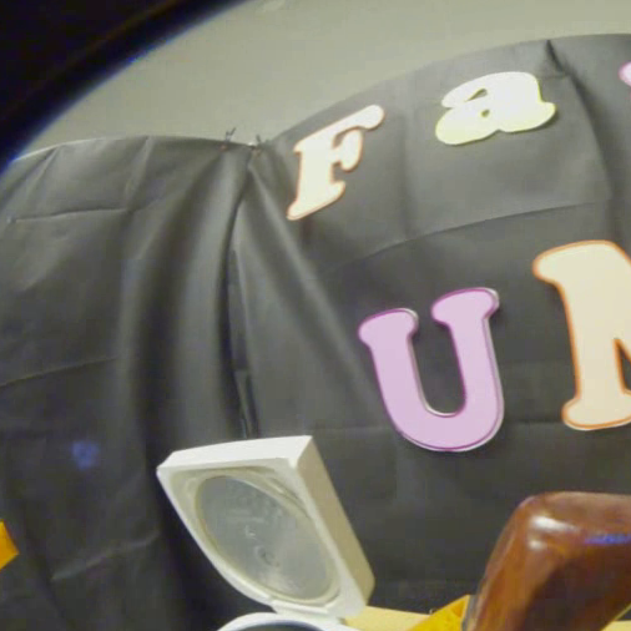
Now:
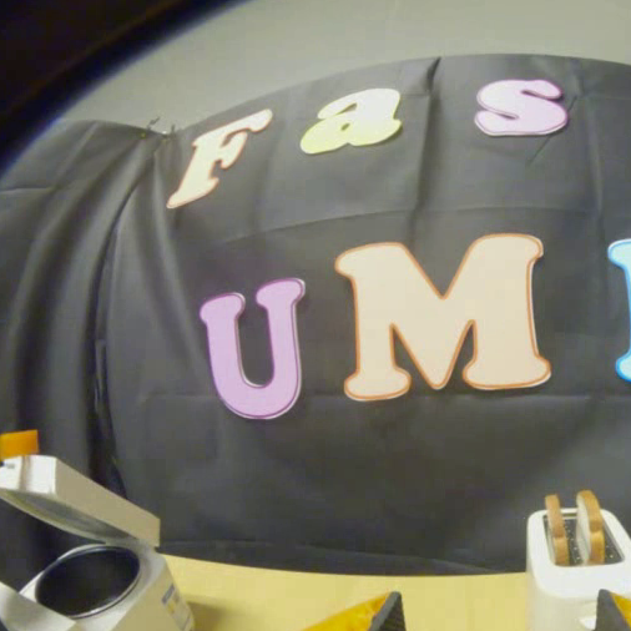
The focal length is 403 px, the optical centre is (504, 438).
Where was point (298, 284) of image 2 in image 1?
[488, 295]
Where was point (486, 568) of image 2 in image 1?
out of view
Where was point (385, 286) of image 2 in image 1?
[601, 292]
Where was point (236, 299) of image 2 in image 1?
[406, 316]
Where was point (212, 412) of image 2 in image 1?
[388, 445]
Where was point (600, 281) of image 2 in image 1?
out of view
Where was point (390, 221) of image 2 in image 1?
[587, 215]
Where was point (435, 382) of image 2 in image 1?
out of view
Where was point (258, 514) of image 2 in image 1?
[455, 556]
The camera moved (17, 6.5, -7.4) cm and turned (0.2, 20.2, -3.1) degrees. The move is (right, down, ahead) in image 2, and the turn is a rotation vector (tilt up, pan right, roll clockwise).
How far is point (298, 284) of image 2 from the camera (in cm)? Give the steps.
In image 1: (488, 295)
Lens distortion: too large to triangulate
Depth by eye ≈ 63.7 cm
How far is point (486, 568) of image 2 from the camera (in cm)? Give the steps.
In image 1: out of view, so can't triangulate
Depth by eye ≈ 79.5 cm
